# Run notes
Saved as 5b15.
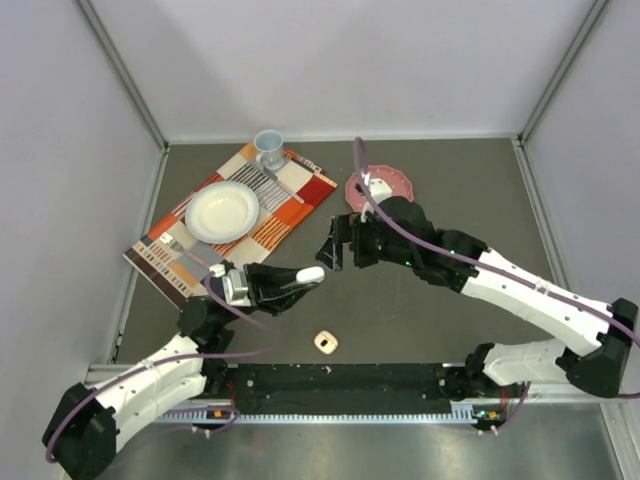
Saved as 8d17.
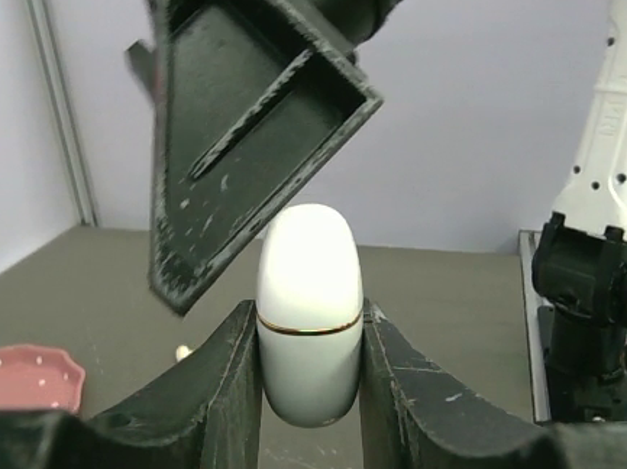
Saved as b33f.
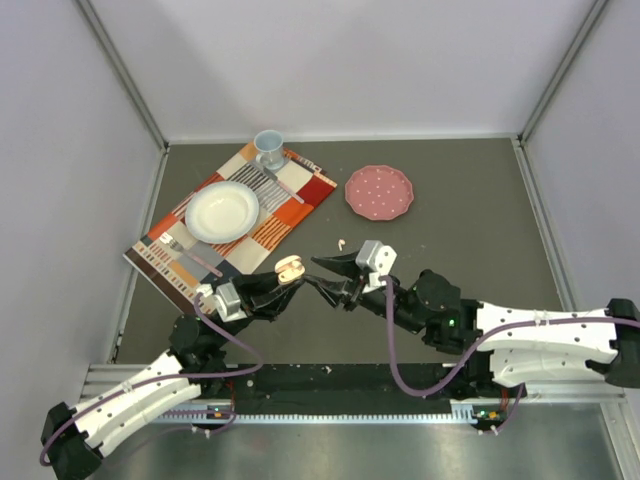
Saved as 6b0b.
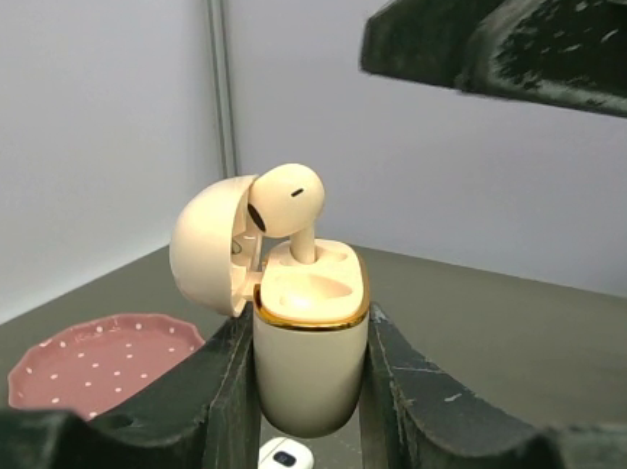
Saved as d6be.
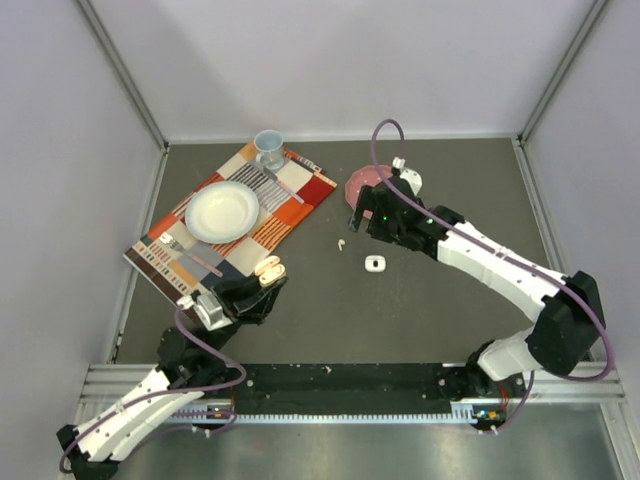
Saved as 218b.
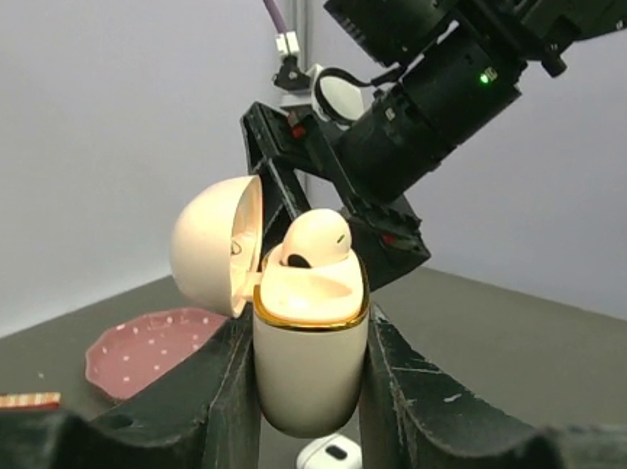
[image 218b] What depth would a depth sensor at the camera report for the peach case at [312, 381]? approximately 10.1 centimetres
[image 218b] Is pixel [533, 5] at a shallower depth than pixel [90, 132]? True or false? true
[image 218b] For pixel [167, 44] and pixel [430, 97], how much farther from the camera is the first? approximately 49.3 centimetres
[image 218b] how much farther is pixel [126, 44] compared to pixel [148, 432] approximately 70.1 centimetres
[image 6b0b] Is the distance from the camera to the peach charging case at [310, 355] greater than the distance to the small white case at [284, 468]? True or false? false
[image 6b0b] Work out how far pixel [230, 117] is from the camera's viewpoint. approximately 102.3 centimetres
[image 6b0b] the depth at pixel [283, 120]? approximately 97.2 centimetres
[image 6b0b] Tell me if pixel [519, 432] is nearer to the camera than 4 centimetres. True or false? false
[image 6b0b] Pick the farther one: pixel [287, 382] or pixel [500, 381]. pixel [500, 381]
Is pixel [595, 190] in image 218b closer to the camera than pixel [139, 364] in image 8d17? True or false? false
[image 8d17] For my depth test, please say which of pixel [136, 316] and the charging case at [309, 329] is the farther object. pixel [136, 316]
